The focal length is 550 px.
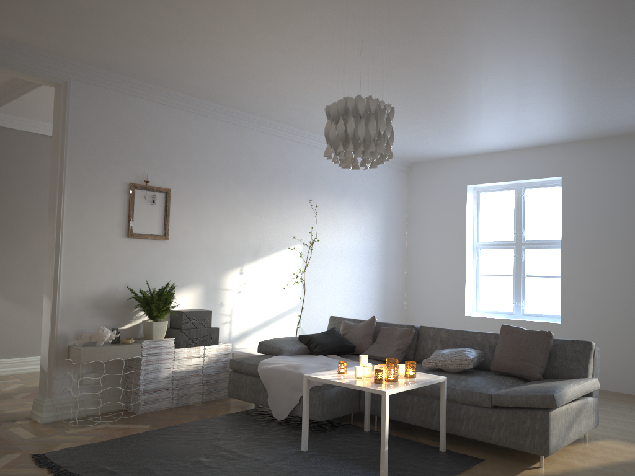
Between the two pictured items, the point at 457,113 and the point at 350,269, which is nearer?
the point at 457,113

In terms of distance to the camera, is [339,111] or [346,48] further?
[346,48]

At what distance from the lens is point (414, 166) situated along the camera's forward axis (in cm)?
781

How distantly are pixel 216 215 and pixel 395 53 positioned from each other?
7.76 feet

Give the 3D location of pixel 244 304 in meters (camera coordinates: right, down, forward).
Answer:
(-0.75, 0.59, 5.63)

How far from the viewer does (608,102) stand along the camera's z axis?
4922 millimetres

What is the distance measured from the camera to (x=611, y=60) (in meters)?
3.98

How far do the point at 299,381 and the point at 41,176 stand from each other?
4042 mm

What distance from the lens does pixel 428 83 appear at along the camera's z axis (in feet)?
15.0

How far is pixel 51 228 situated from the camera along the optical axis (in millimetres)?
4297

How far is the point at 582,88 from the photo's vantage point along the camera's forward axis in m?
4.57

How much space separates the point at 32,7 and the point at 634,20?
3718 mm

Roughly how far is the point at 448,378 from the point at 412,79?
2378mm

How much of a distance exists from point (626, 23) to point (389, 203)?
170 inches

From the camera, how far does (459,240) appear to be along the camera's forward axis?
7.28 metres

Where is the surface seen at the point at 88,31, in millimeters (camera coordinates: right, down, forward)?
(-1562, -1465, 3748)

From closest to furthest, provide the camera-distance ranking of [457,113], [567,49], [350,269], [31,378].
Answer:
[567,49] < [457,113] < [31,378] < [350,269]

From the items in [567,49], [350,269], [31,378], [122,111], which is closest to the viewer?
[567,49]

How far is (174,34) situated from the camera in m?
3.75

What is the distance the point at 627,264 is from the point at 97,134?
5450 mm

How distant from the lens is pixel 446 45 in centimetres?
381

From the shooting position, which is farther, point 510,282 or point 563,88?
point 510,282

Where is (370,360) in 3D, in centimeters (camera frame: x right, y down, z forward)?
(47, 101, 489)
